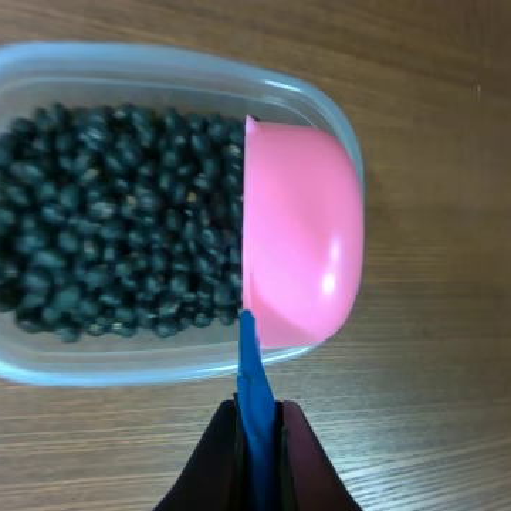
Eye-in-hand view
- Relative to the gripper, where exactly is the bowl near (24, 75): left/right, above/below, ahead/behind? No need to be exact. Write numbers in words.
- Left: eight centimetres, up: six centimetres and forward: nine centimetres.
